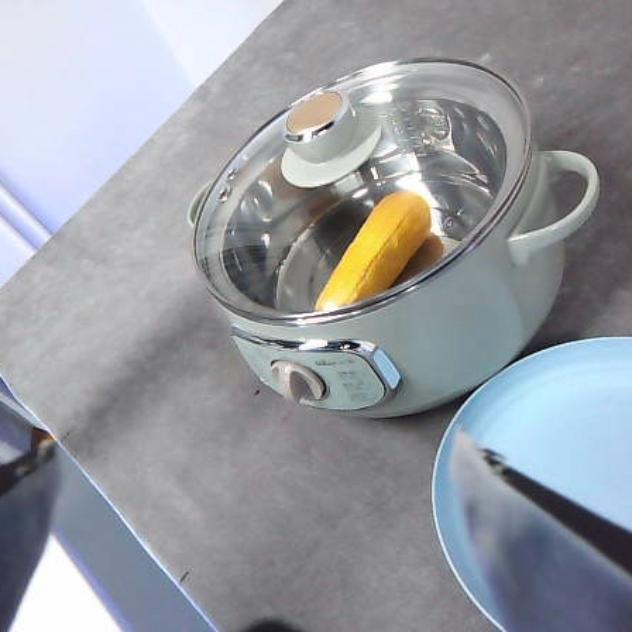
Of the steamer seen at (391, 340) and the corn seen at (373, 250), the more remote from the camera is the corn.
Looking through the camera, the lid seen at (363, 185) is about 52.3 centimeters away.
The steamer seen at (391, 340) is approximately 24.4 centimeters in width.
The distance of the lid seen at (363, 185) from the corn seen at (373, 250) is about 9.2 centimeters.
